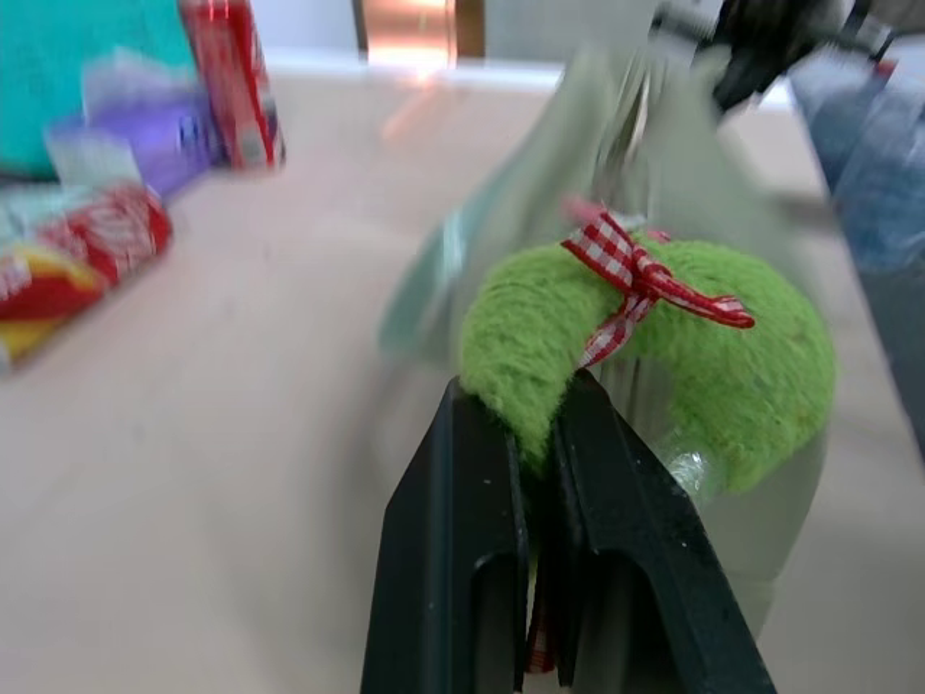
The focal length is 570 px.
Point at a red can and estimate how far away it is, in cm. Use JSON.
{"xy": [220, 25], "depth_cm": 43.1}
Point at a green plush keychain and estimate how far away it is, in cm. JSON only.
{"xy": [740, 340], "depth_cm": 8.8}
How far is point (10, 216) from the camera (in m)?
0.408
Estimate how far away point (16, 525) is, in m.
0.245
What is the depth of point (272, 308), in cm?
35.7
